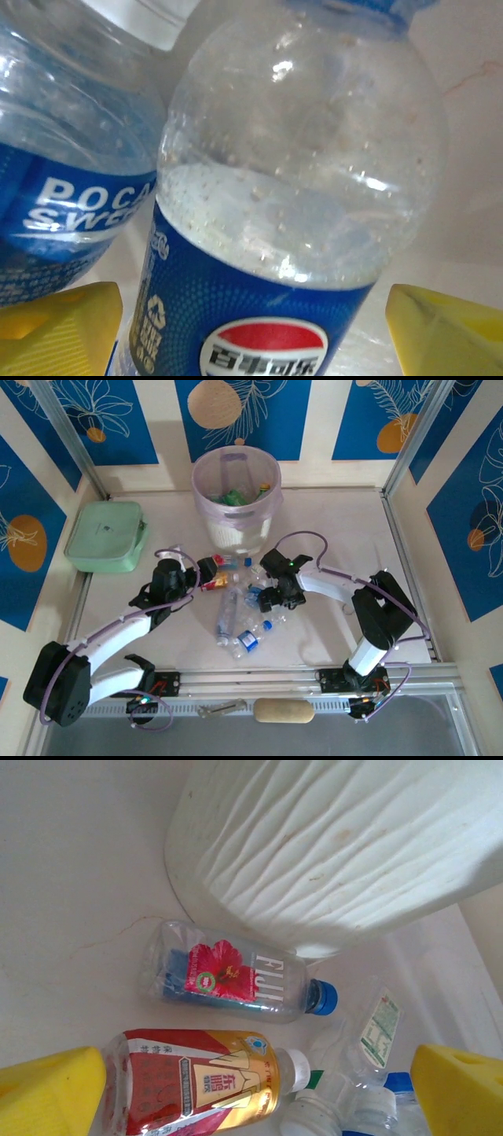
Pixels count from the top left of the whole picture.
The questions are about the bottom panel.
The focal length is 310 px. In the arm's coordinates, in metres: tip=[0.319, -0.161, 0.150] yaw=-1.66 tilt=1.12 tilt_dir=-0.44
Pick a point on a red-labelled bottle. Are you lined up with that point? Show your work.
Red-labelled bottle: pixel (196, 1081)
Where the gripper would land if it went straight down: (165, 1090)
Offset right in the image ≈ 0.016 m
Offset up in the image ≈ 0.004 m
Image right, in the arm's axes = (cos(yaw), sin(yaw)) = (cos(-1.66), sin(-1.66)) = (-0.089, -0.996)
Image up, in the arm's axes = (-sin(yaw), cos(yaw)) = (0.996, -0.089)
Move = offset right × image right + offset up × image up = 0.016 × (-0.089, -0.996) + 0.004 × (0.996, -0.089) = (0.003, -0.016) m
New position = tip + move = (0.319, -0.161) + (0.003, -0.016) = (0.322, -0.177) m
Length of the move = √(0.003² + (-0.016)²) = 0.016 m
Lined up (within 0.02 m)? 0.016 < 0.02, so yes
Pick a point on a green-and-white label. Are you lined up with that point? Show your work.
Green-and-white label: pixel (369, 1034)
Where the gripper would land if it went straight down: (165, 1090)
Offset right in the image ≈ 0.162 m
Offset up in the image ≈ 0.052 m
Image right, in the arm's axes = (cos(yaw), sin(yaw)) = (cos(-1.66), sin(-1.66)) = (-0.089, -0.996)
Image up, in the arm's axes = (-sin(yaw), cos(yaw)) = (0.996, -0.089)
Move = offset right × image right + offset up × image up = 0.162 × (-0.089, -0.996) + 0.052 × (0.996, -0.089) = (0.037, -0.166) m
New position = tip + move = (0.319, -0.161) + (0.037, -0.166) = (0.356, -0.327) m
Length of the move = √(0.037² + (-0.166)²) = 0.170 m
Lined up (within 0.02 m)? 0.170 ≥ 0.02, so no
